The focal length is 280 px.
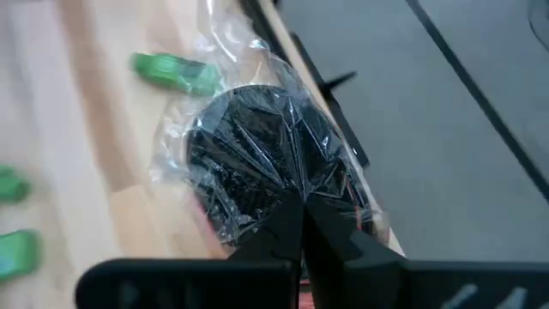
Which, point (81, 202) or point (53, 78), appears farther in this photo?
point (53, 78)

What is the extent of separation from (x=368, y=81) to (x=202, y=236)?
1.21 meters

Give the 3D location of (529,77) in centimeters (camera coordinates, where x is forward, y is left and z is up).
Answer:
(144.1, -133.1, 40.6)

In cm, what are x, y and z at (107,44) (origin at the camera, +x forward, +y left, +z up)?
(34.6, 21.0, 14.0)

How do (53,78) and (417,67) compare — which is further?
(417,67)

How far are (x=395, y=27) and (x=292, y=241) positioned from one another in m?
1.66

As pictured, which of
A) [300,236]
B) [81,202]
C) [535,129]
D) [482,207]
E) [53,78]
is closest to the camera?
[300,236]

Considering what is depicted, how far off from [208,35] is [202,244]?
268 mm

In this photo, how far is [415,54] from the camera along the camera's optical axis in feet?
4.58

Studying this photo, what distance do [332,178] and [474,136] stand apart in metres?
1.46

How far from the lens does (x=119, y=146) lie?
1.007ft

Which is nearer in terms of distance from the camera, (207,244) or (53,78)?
(207,244)

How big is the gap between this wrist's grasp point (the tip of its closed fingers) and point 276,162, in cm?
2.4

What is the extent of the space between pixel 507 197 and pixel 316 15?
120.5cm

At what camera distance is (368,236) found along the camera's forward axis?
69mm

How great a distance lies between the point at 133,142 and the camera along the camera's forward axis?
12.24 inches

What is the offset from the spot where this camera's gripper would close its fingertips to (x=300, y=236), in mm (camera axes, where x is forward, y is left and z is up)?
(-38, 4, -2)

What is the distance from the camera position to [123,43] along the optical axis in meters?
0.35

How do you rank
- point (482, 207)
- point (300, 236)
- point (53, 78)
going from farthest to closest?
point (482, 207) → point (53, 78) → point (300, 236)

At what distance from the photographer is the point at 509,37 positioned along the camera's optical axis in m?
1.53

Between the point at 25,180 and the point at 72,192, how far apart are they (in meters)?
0.05

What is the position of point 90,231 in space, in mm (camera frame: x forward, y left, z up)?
(274, 184, -75)

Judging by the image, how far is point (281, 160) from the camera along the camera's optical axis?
12.5 cm

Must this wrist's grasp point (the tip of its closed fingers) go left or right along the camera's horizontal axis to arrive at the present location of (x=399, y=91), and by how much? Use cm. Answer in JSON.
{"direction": "right", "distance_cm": 57.3}

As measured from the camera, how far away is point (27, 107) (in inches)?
11.99

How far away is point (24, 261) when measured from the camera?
23.9 cm

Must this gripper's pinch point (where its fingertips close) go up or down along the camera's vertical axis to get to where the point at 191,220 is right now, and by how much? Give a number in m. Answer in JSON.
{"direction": "down", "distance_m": 0.050}
